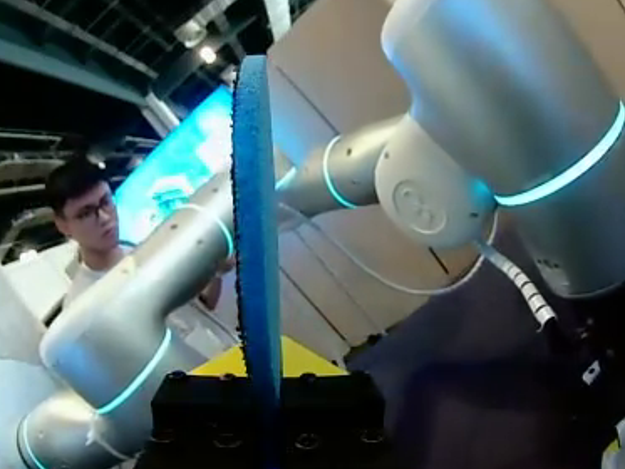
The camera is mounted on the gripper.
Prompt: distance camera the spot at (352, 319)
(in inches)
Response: It's 89.0 in away.

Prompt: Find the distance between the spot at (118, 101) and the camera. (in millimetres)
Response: I'd say 5974 mm.

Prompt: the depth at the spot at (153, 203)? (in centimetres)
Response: Around 170.5 cm.

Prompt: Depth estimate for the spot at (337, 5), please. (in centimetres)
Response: I'd say 151.2 cm.

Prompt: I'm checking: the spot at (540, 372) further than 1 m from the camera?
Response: No

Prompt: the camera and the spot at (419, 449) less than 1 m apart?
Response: Yes

